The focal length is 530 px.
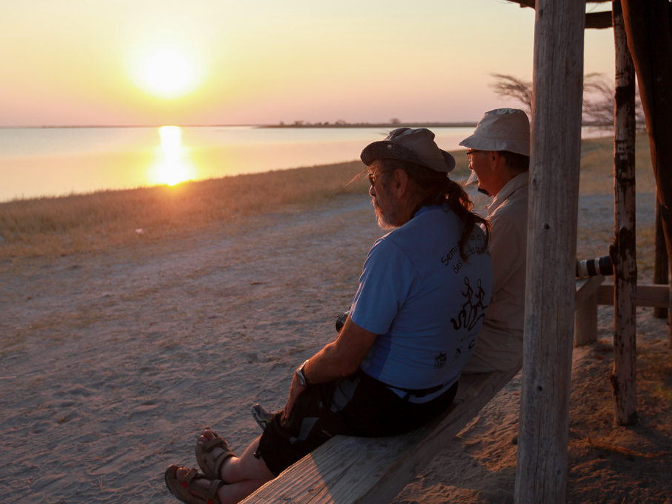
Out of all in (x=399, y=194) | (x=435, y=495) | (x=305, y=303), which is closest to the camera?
(x=399, y=194)

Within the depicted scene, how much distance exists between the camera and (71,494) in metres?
2.96

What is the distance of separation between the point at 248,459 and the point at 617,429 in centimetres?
220

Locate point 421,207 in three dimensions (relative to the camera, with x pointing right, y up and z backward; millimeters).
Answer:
(335, 173, -2071)

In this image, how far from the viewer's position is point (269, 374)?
14.3 ft

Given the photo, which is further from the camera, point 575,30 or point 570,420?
point 570,420

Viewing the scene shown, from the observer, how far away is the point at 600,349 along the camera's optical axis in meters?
4.29

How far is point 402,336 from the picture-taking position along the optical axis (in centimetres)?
198

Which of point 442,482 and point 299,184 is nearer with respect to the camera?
point 442,482

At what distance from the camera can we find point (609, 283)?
474 cm

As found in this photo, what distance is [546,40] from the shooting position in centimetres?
180

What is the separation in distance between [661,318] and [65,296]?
6788 mm

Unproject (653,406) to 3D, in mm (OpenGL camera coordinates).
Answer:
(1993, -973, -3307)

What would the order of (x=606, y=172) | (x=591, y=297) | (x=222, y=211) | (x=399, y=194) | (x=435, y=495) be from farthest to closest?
(x=606, y=172) → (x=222, y=211) → (x=591, y=297) → (x=435, y=495) → (x=399, y=194)

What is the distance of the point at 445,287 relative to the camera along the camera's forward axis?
1939 millimetres

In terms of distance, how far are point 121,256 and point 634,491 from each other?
8.27 metres

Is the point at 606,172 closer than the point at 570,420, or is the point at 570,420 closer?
the point at 570,420

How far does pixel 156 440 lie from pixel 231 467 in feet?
3.79

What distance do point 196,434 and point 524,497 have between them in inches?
88.3

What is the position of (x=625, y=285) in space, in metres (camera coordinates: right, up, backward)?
(1.74, -0.20, -3.17)

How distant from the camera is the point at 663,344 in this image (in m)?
4.26

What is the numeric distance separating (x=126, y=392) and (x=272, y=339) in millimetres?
1418

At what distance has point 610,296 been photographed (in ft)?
14.1
